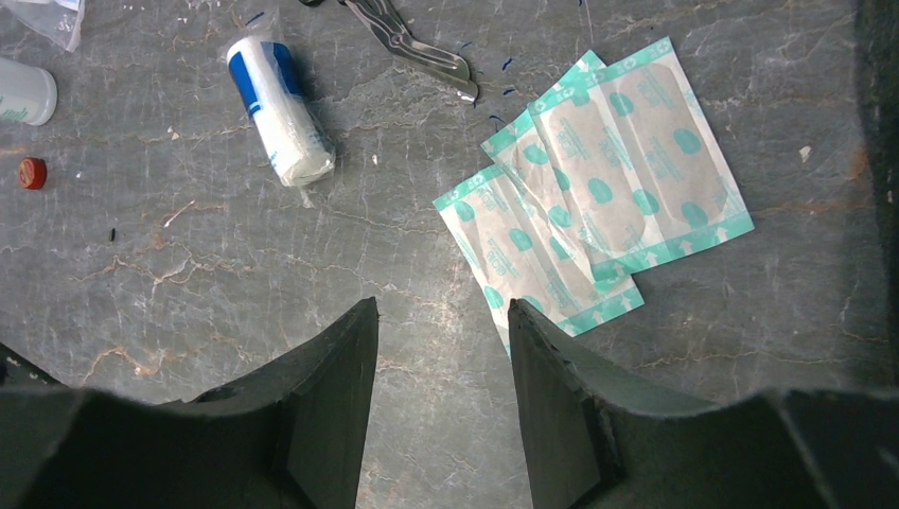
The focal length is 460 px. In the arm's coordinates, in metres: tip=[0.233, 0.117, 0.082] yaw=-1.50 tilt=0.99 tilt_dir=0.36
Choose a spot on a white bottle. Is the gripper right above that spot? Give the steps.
White bottle: pixel (27, 82)
Going straight down, the gripper lands at: (505, 297)
Gap right in the image ≈ -0.369 m
Gap up in the image ≈ 0.157 m
Image right, in the arm's axes = (cos(yaw), sin(yaw)) = (cos(-1.50), sin(-1.50)) = (0.071, -0.997)
Image up, in the arm's axes = (-sin(yaw), cos(yaw)) = (0.997, 0.071)
Move = gap right × image right + gap up × image up = -0.369 × (0.071, -0.997) + 0.157 × (0.997, 0.071) = (0.130, 0.379) m
New position = tip + move = (0.233, 0.117) + (0.130, 0.379) = (0.363, 0.496) m
Distance to move = √(0.130² + 0.379²) = 0.401 m
Lined up (within 0.02 m)? 0.401 ≥ 0.02, so no
